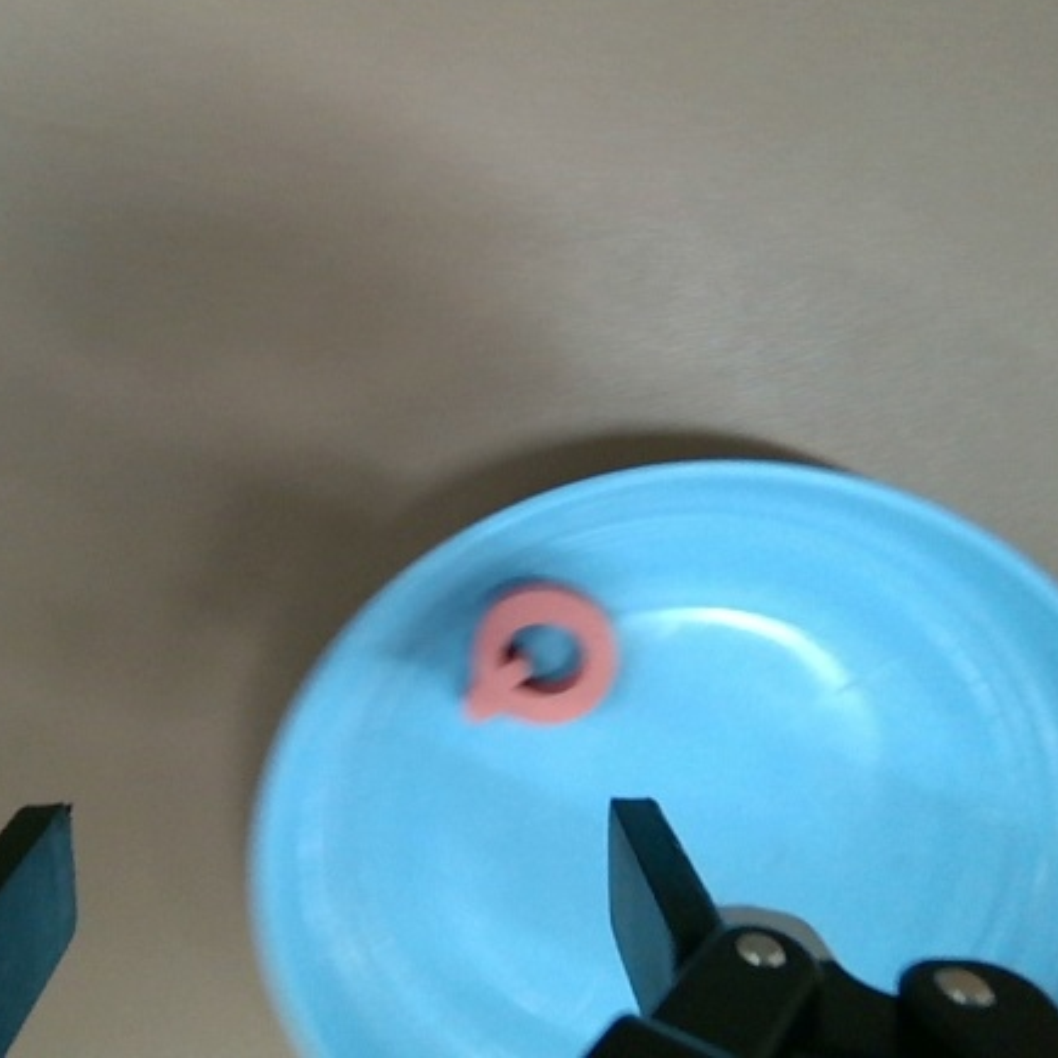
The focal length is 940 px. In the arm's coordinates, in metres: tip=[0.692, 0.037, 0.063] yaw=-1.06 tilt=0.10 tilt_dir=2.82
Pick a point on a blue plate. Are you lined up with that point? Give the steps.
Blue plate: at (896, 747)
Where the gripper would land: (367, 707)
Error right in the image ~ 0.121 m
Error up in the image ~ -0.014 m
Image right, in the arm's axes = (cos(yaw), sin(yaw)) = (cos(-1.06), sin(-1.06)) = (0.489, -0.872)
Image up, in the arm's axes = (-sin(yaw), cos(yaw)) = (0.872, 0.489)
Move = error right * image right + error up * image up = 0.121 * (0.489, -0.872) + (-0.014) * (0.872, 0.489) = (0.047, -0.112) m
Target = tip + move = (0.692, 0.037) + (0.047, -0.112) = (0.739, -0.075) m
Distance to move = sqrt(0.047**2 + (-0.112)**2) = 0.121 m
Lined up (within 0.02 m)? 0.121 >= 0.02, so no
